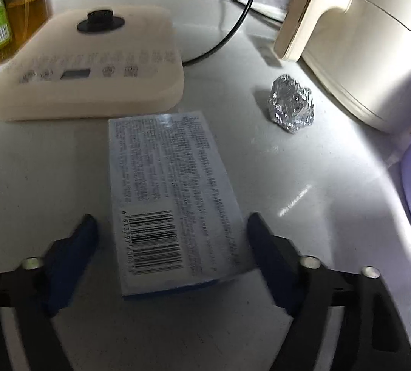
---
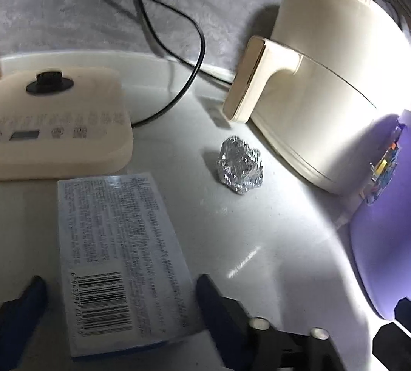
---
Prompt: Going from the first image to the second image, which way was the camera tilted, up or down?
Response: up

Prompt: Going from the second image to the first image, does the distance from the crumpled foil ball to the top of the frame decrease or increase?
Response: decrease

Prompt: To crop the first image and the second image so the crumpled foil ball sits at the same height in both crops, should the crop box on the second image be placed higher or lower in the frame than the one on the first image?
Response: lower

